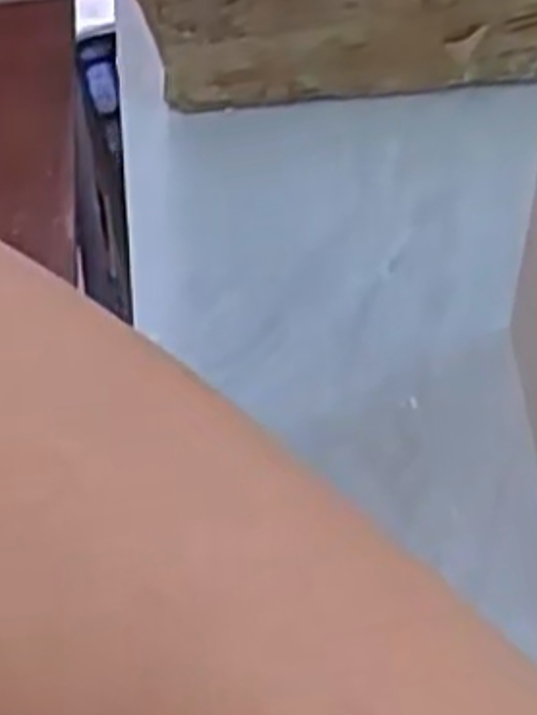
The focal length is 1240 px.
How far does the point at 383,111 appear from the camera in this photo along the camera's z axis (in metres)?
0.461

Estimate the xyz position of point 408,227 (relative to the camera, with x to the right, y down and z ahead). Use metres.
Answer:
(0.049, -0.046, 0.430)

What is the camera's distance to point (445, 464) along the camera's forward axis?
1.311ft

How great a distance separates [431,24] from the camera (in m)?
0.423

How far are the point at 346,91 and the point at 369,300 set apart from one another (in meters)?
0.087

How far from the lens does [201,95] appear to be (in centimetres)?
45.8

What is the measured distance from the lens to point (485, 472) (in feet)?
1.291

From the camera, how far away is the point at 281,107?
0.463 m

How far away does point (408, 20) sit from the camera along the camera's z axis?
16.56 inches

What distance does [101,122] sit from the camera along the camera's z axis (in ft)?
3.740

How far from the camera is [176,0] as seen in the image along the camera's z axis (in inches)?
15.99

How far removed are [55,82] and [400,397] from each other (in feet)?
1.470

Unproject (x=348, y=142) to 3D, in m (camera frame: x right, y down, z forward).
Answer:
(0.030, -0.079, 0.453)

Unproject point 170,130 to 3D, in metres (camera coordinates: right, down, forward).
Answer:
(-0.037, -0.087, 0.469)
